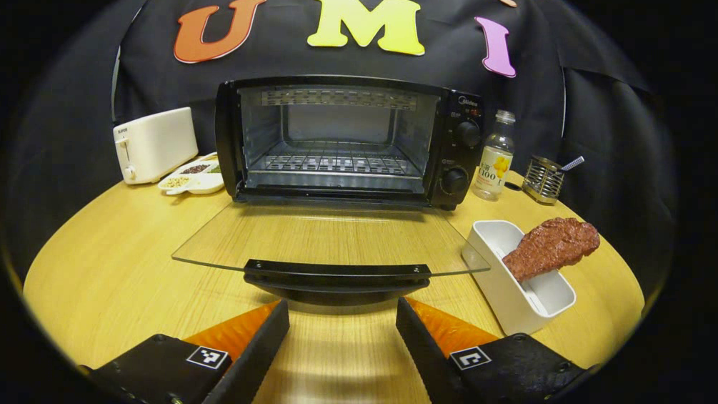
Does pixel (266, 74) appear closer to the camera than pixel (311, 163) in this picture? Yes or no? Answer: No
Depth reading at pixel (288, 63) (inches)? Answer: 18.9 inches
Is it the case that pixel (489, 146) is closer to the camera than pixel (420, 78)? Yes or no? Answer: Yes
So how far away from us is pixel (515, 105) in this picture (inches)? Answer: 23.3 inches
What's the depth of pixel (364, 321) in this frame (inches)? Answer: 6.3 inches
